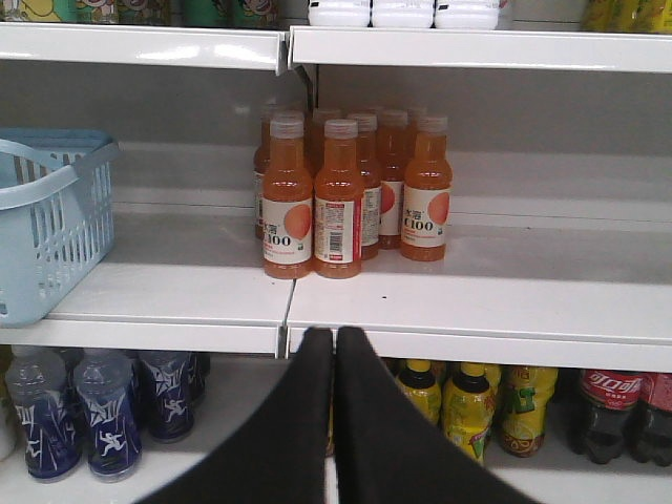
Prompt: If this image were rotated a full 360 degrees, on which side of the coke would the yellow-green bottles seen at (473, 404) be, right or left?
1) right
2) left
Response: 2) left

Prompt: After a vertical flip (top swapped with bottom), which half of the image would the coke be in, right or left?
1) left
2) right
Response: 2) right

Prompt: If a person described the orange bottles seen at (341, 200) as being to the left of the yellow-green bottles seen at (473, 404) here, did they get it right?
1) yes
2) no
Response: 1) yes

